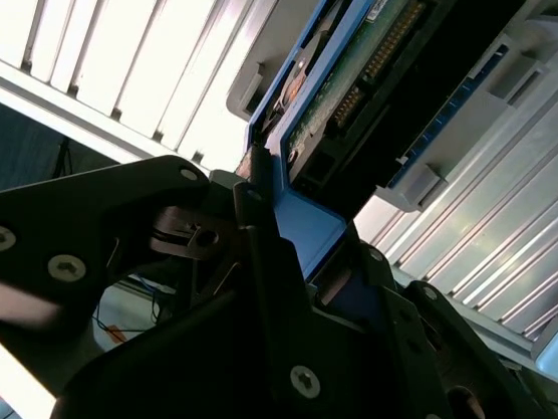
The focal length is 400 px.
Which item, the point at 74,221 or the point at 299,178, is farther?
the point at 299,178

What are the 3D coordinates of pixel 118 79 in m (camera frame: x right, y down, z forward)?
(-0.135, -0.109, 0.332)

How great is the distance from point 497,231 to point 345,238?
339 mm

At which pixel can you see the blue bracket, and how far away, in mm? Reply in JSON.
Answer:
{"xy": [311, 231], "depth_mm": 136}

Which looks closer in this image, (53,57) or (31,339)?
(31,339)

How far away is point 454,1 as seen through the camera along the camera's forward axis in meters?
0.106

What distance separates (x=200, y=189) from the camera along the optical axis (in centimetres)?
10.7

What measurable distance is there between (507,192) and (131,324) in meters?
1.318

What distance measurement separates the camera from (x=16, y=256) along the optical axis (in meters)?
0.065

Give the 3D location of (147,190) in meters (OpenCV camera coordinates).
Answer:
(-0.032, -0.005, 0.095)

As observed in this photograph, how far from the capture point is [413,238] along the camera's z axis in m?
0.413

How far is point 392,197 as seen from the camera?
0.381m

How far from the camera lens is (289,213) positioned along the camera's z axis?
133mm

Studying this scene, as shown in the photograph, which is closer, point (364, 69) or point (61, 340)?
point (61, 340)

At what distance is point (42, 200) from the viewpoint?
0.078 metres

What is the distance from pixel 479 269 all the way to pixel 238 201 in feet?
1.323

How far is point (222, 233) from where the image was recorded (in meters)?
0.109

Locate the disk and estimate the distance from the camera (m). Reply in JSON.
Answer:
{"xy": [345, 91], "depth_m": 0.125}

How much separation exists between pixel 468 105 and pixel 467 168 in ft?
0.209
